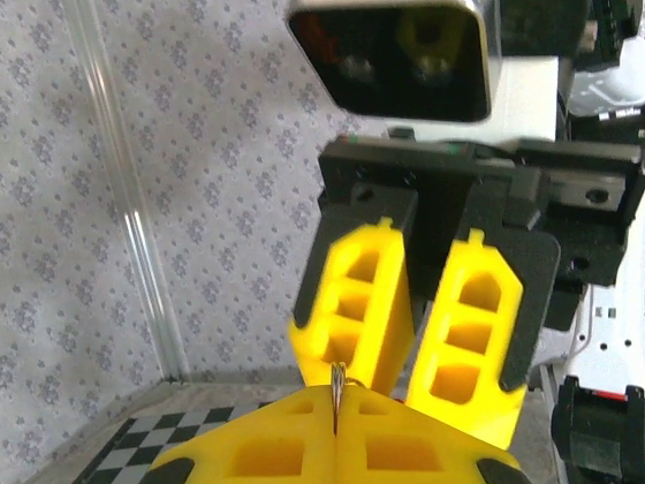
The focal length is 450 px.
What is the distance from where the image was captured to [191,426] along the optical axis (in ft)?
2.146

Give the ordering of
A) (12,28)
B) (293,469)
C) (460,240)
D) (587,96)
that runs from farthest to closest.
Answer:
(12,28), (587,96), (460,240), (293,469)

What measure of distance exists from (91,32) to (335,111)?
0.511m

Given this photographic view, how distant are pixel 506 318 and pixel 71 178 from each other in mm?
885

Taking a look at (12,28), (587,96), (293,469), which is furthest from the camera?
(12,28)

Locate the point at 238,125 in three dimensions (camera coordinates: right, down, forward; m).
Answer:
(-0.150, -0.210, 0.816)

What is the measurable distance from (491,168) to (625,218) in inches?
1.71

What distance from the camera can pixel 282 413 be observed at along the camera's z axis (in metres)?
0.078

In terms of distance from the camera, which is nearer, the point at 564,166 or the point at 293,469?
the point at 293,469

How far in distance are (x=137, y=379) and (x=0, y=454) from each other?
27.3 centimetres

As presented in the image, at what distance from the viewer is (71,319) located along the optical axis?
31.25 inches

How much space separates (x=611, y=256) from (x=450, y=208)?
0.051 m

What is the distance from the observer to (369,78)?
4.48 inches

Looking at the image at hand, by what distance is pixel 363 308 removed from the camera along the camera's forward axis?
12.6 cm

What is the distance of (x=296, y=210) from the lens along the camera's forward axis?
0.816 m

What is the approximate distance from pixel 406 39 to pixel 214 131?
787 mm

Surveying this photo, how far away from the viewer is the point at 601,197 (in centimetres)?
12.9

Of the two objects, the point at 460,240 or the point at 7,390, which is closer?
the point at 460,240

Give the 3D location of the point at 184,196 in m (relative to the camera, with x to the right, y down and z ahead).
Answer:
(-0.271, -0.089, 0.892)

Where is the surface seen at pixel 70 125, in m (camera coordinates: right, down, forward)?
(-0.464, -0.216, 0.832)

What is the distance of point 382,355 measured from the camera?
0.124m

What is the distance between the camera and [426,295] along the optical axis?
0.559 ft
